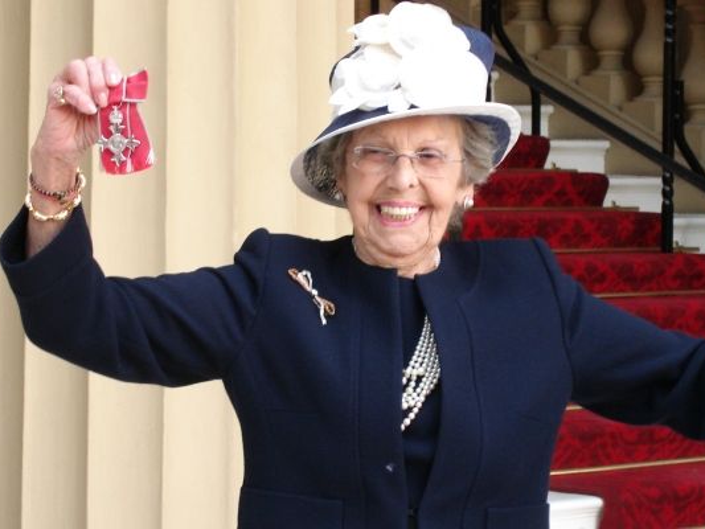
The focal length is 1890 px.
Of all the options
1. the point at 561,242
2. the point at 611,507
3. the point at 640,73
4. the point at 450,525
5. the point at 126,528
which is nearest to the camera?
the point at 450,525

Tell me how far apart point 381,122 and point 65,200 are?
0.44 meters

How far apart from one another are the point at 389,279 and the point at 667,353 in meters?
0.37

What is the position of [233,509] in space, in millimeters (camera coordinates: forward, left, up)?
(3466, 218, -449)

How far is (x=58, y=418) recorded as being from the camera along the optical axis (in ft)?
11.2

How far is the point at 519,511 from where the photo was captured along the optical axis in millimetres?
2281

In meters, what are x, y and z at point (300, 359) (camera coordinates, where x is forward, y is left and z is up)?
(2.23, 0.06, -0.11)

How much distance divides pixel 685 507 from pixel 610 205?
2039 millimetres

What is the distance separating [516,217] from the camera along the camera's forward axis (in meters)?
5.90

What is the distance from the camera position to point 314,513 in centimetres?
221

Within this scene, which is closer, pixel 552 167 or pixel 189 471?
pixel 189 471

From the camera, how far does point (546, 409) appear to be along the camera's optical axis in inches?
90.9

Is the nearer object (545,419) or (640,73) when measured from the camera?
(545,419)

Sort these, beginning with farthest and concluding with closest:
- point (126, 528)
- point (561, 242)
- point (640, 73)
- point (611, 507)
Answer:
point (640, 73)
point (561, 242)
point (611, 507)
point (126, 528)

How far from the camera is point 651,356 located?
238 centimetres

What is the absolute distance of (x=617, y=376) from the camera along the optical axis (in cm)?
236

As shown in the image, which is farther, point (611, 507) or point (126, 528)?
point (611, 507)

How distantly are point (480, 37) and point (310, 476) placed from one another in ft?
2.03

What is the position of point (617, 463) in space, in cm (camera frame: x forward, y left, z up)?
(499, -70, -53)

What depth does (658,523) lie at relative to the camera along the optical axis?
4.69m

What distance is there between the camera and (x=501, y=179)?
20.3 feet

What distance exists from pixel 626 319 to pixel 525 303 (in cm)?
14

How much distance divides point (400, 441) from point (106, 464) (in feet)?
4.09
